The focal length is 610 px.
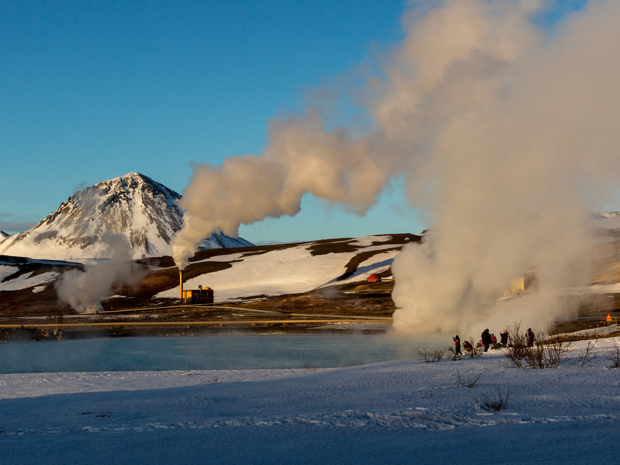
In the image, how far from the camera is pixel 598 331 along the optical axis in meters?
48.6

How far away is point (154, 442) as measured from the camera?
12.7m

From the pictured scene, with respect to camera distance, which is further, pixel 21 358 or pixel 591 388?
pixel 21 358

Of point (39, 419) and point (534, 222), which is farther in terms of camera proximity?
point (534, 222)

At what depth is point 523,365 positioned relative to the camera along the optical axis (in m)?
26.3

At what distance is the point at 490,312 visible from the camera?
67674 mm

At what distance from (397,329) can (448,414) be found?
5848 centimetres

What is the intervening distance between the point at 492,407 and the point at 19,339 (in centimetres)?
7440

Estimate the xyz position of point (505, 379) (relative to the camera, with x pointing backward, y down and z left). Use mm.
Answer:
(-21603, 5155, -6831)

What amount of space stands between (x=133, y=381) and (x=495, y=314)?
4616 centimetres

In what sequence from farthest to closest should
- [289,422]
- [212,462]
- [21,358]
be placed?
1. [21,358]
2. [289,422]
3. [212,462]

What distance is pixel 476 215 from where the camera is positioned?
6614cm

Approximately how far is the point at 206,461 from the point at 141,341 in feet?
202

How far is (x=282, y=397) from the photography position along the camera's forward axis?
19.1 metres

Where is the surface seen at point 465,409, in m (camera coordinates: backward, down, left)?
(-15.45, 4.42, -3.89)

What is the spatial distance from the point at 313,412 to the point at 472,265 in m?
55.8

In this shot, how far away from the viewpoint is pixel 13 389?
2641 cm

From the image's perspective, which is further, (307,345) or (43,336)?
(43,336)

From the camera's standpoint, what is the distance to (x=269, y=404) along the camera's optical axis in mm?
17507

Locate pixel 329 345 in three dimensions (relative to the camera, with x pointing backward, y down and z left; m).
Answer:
(-59.03, 10.76, -1.87)

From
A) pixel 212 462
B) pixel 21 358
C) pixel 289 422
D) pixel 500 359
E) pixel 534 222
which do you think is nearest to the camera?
pixel 212 462

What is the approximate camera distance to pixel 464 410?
15375 millimetres

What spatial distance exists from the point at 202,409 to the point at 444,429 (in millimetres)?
6965
